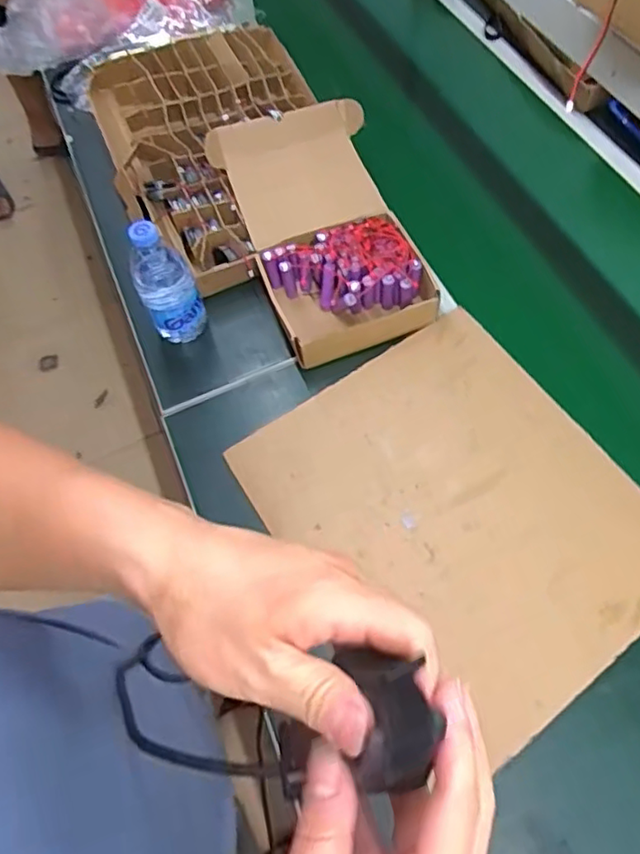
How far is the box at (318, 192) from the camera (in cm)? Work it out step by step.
Opposite edges: (264, 116), (362, 351)
Actual span ≈ 38.1 cm
Span in the image = √((362 - 264)² + (351 - 116)²) = 255 px
Focal length ≈ 620 px
Distance = focal length · actual span / span in the image = 620 · 38.1 / 255 = 92.6 cm
